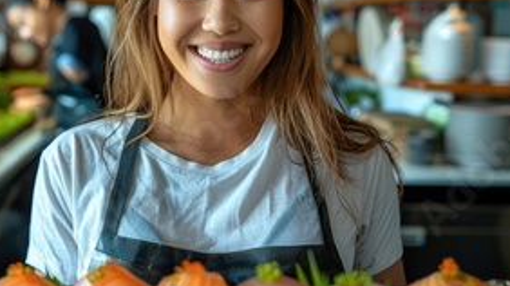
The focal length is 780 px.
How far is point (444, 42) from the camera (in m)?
3.755
